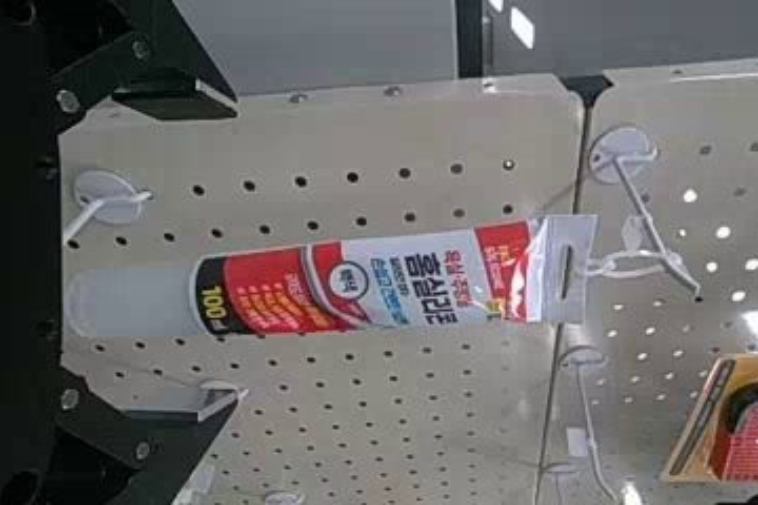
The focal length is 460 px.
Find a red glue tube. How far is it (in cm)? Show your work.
Pixel: (474, 276)
Edge pixels: (71, 291), (565, 268)
Size in the image = sqrt((565 - 71)**2 + (291 - 268)**2) = 495 px
Physical size ~ 19.5 cm
Depth = focal length * physical size / size in the image = 460 * 19.5 / 495 = 18.1 cm
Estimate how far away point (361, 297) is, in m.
0.17
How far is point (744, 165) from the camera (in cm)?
26.2
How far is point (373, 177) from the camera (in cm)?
25.5
